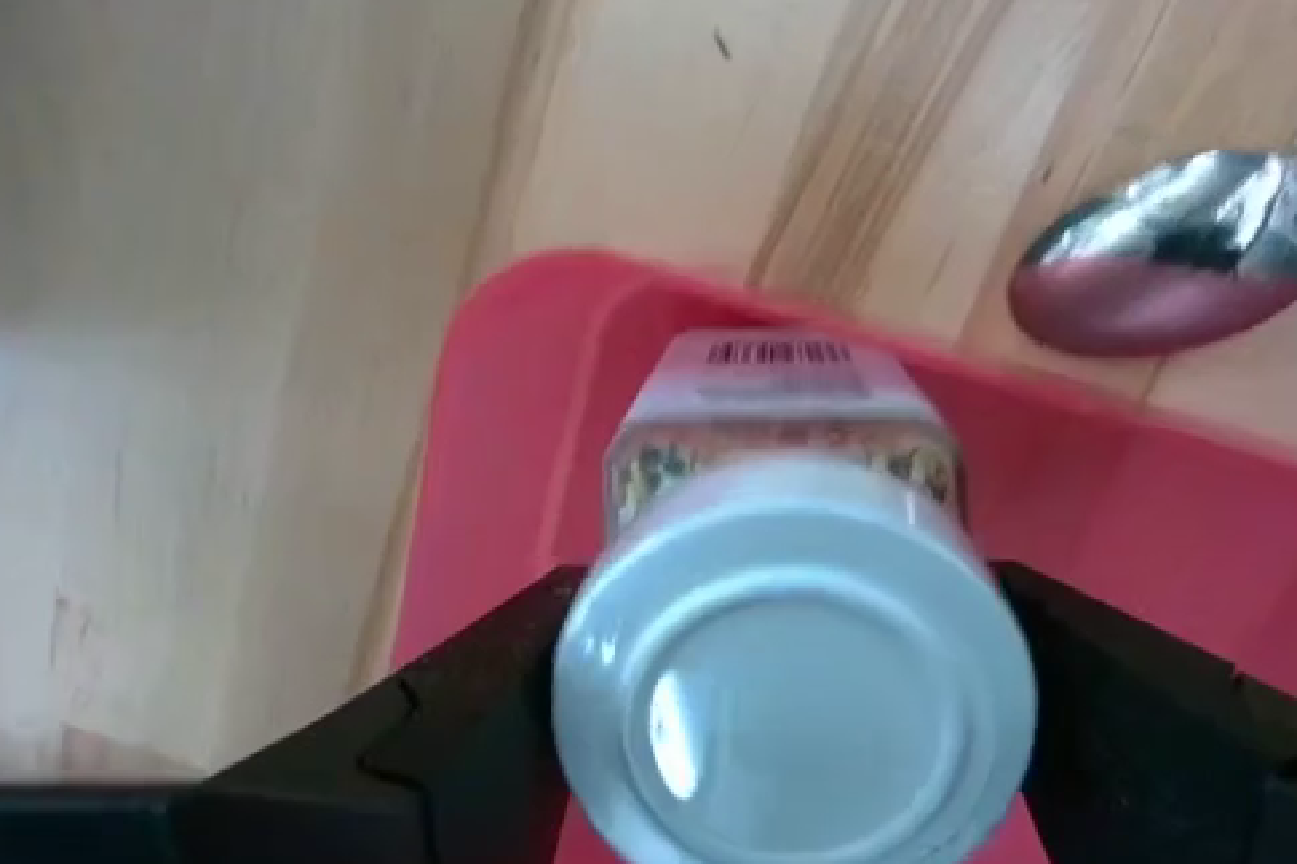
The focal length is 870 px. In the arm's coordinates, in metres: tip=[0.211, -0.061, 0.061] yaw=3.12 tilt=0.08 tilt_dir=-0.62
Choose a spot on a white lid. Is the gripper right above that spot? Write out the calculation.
White lid: pixel (645, 758)
Where the gripper would land: (787, 598)
Error right in the picture ≈ -0.014 m
Error up in the picture ≈ 0.000 m
Picture right, in the arm's axes = (cos(yaw), sin(yaw)) = (cos(3.12), sin(3.12)) = (-1.000, 0.022)
Picture up, in the arm's axes = (-sin(yaw), cos(yaw)) = (-0.022, -1.000)
Move = error right × picture right + error up × picture up = -0.014 × (-1.000, 0.022) + 0.000 × (-0.022, -1.000) = (0.014, 0.000) m
Target = tip + move = (0.211, -0.061) + (0.014, 0.000) = (0.225, -0.061) m
Distance to move = √(0.014² + 0.000²) = 0.014 m
Lined up (within 0.02 m)? 0.014 < 0.02, so yes
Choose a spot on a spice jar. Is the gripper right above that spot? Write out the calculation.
Spice jar: pixel (787, 493)
Where the gripper would land: (787, 598)
Error right in the picture ≈ -0.002 m
Error up in the picture ≈ 0.024 m
Picture right, in the arm's axes = (cos(yaw), sin(yaw)) = (cos(3.12), sin(3.12)) = (-1.000, 0.022)
Picture up, in the arm's axes = (-sin(yaw), cos(yaw)) = (-0.022, -1.000)
Move = error right × picture right + error up × picture up = -0.002 × (-1.000, 0.022) + 0.024 × (-0.022, -1.000) = (0.001, -0.024) m
Target = tip + move = (0.211, -0.061) + (0.001, -0.024) = (0.212, -0.085) m
Distance to move = √(0.001² + (-0.024)²) = 0.024 m
Lined up (within 0.02 m)? 0.024 ≥ 0.02, so no
